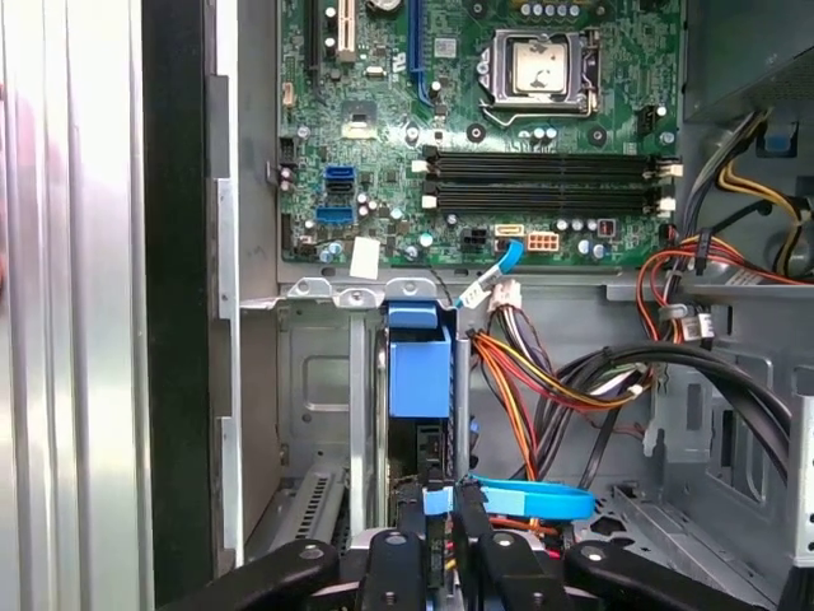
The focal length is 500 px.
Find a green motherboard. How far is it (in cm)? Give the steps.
Location: (453, 127)
Edge pixels: (280, 131), (676, 133)
Apparent size = sqrt((676 - 280)^2 + (133 - 131)^2) = 396 px
Real size ≈ 24.5 cm
Depth = focal length * real size / apparent size = 500 * 24.5 / 396 = 30.9 cm
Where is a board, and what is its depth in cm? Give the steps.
Location: (640, 41)
Edge pixels: (280, 131), (676, 133)
Apparent size = sqrt((676 - 280)^2 + (133 - 131)^2) = 396 px
Real size ≈ 24.5 cm
Depth = focal length * real size / apparent size = 500 * 24.5 / 396 = 30.9 cm
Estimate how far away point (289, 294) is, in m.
0.171
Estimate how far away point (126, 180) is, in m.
0.326
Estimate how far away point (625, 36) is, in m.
0.308
